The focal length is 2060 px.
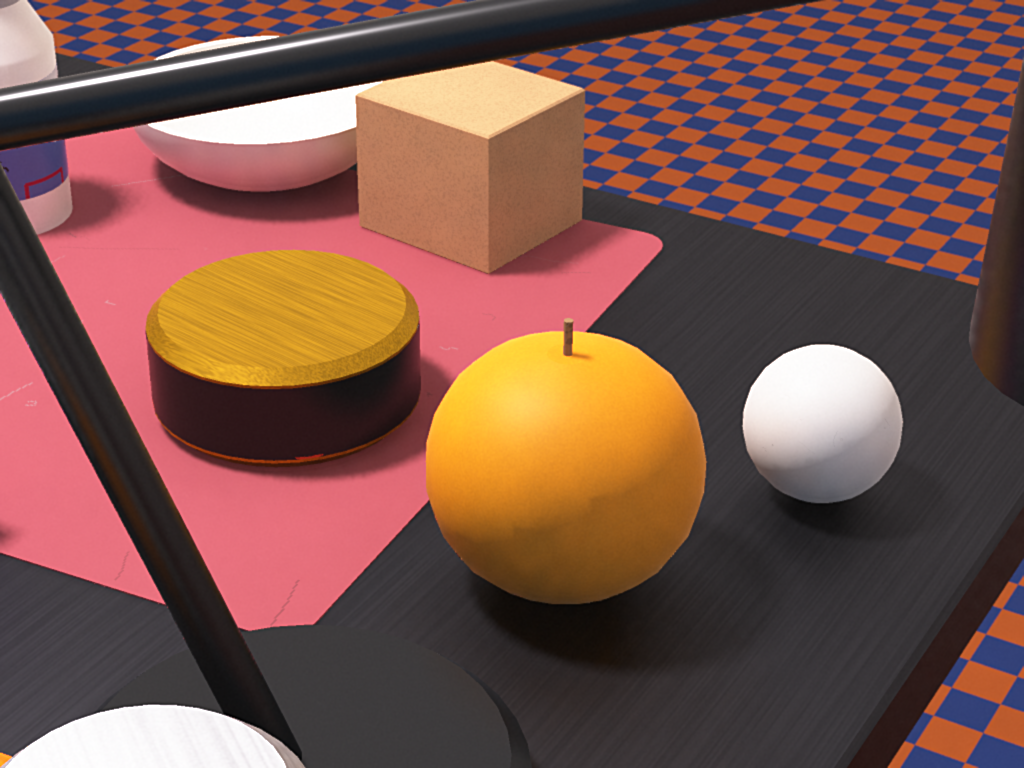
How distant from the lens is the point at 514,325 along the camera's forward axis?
0.703m

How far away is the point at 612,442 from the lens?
0.528m

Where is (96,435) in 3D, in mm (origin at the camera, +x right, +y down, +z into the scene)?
(-87, 11, 432)

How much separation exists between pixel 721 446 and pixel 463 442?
0.417 ft

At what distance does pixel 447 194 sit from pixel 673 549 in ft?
0.731

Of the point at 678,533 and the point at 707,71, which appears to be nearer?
the point at 678,533

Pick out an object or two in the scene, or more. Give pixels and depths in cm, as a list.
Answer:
- box (471,161): 71.7 cm

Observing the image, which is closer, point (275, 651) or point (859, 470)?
point (275, 651)

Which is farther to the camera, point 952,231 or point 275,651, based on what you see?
point 952,231

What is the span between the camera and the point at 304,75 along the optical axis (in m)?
0.392

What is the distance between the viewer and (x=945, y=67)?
2.663 metres

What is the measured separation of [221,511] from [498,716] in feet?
0.463

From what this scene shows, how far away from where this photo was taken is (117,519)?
0.601 m

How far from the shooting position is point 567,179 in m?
0.755

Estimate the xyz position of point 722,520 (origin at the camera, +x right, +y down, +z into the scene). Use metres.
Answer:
(0.062, 0.040, 0.603)

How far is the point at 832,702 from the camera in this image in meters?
0.532

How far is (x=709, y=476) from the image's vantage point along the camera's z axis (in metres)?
0.624

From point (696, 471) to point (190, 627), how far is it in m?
0.152
